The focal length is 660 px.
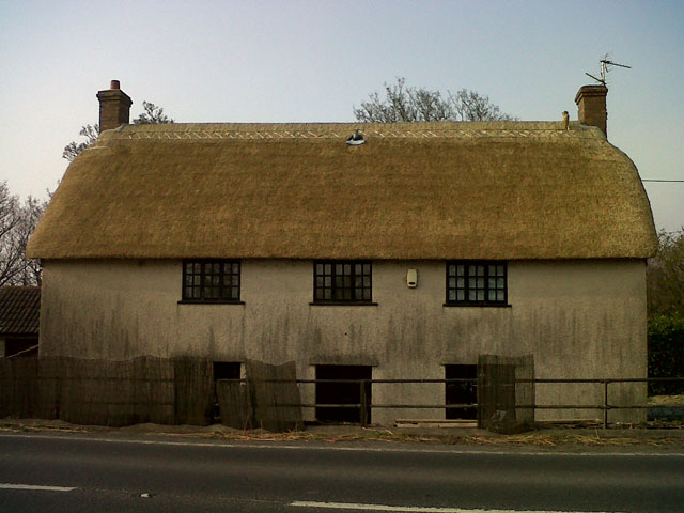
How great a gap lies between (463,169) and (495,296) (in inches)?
157

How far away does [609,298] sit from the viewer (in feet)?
54.7

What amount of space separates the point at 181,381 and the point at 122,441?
7.26 ft

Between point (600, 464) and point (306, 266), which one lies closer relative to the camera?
point (600, 464)

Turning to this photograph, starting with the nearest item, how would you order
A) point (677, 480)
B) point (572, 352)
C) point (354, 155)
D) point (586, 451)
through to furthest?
point (677, 480) → point (586, 451) → point (572, 352) → point (354, 155)

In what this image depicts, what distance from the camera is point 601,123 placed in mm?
20781

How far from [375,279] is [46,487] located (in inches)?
387

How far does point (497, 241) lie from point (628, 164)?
509cm

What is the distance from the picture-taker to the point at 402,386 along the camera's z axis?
16.9m

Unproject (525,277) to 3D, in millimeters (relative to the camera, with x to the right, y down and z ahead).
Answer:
(4662, 530, 16859)

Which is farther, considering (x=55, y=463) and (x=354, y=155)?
(x=354, y=155)

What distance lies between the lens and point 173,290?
17672 millimetres

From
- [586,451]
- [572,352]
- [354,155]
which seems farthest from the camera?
[354,155]

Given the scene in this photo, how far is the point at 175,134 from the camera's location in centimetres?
2134

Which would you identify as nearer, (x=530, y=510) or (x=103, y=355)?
(x=530, y=510)

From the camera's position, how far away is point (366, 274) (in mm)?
17359

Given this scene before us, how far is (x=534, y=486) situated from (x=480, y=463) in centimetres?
174

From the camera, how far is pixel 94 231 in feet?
59.4

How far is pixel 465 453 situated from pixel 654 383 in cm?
1453

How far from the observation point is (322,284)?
57.1 ft

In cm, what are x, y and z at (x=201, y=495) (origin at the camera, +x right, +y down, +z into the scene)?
(-183, 311, 863)

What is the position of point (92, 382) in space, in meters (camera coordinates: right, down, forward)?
(-5.65, 2.84, 15.00)

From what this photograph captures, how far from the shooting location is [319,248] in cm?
1706
